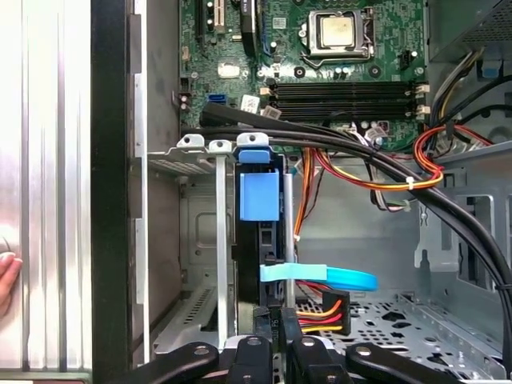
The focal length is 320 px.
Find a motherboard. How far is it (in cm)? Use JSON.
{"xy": [306, 60], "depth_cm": 31.4}
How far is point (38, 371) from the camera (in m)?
0.33
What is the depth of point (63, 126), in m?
0.34
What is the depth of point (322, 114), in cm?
30.8
